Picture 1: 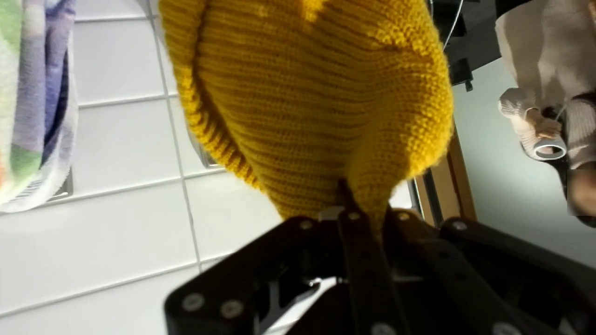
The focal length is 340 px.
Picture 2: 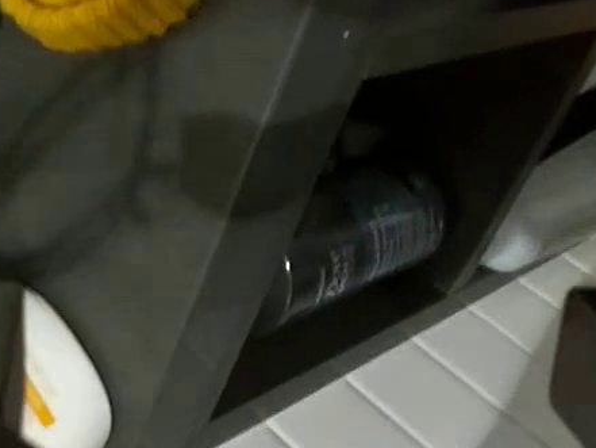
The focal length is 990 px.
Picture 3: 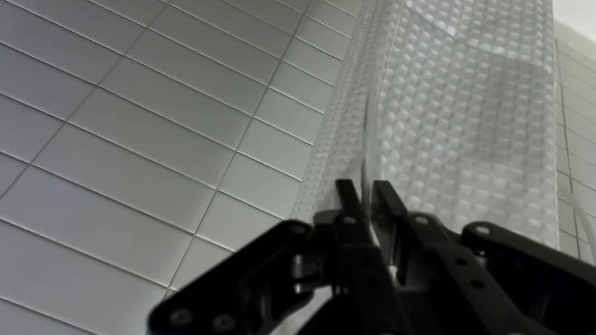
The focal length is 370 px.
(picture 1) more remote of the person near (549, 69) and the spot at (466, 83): person near (549, 69)
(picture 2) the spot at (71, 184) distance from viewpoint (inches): 16.8
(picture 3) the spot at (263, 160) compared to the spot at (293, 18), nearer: spot at (263, 160)
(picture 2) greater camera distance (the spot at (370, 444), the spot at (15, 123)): spot at (370, 444)
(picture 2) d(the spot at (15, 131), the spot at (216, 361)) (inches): 5.5
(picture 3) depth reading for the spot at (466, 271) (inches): 3.7
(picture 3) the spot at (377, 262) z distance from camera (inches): 3.8
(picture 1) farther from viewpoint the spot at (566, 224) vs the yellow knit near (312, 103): spot at (566, 224)
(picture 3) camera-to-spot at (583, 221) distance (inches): 31.1
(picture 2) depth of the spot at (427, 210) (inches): 25.0
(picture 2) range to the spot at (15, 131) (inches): 17.2
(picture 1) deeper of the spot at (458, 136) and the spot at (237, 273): spot at (458, 136)
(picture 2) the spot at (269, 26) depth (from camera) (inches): 13.6
